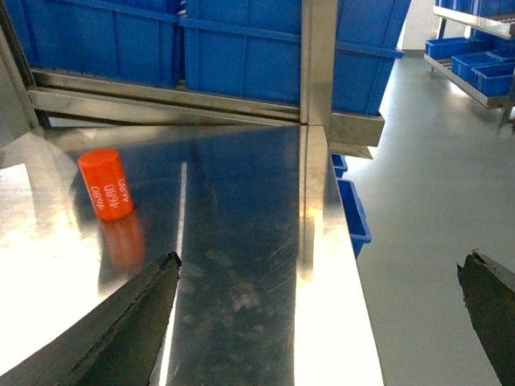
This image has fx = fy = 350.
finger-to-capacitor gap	40 cm
